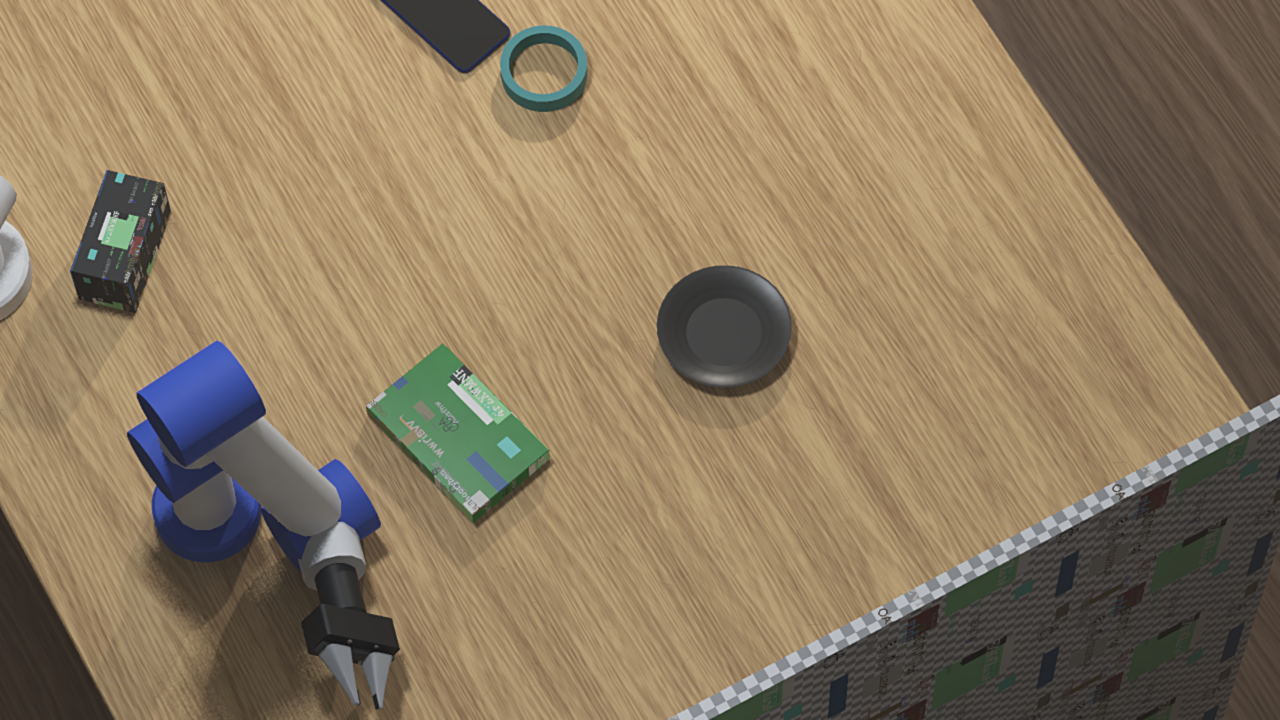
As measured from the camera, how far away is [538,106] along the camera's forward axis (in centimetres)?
465.0

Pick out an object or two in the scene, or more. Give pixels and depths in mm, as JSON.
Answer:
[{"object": "box", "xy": [458, 432], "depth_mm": 4475}]

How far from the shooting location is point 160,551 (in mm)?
4449

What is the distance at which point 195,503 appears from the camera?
4.357 metres

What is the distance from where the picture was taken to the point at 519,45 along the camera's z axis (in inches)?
184.15

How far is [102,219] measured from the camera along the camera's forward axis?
453.4 centimetres

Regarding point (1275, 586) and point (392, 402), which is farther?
point (1275, 586)

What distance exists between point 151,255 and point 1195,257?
159.5 centimetres

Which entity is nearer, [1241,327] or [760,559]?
[760,559]

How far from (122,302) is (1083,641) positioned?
1.091 metres

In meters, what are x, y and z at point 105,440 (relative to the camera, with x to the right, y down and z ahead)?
(-0.564, 0.085, 4.503)

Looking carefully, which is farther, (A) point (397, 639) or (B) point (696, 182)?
(B) point (696, 182)

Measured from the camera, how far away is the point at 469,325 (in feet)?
14.939

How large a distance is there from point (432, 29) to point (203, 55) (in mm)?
254

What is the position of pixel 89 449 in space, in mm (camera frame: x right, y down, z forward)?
(-581, 94, 4499)

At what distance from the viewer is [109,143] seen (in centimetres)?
465.2

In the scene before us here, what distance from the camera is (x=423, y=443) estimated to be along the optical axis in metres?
4.470

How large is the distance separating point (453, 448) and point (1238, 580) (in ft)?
2.940
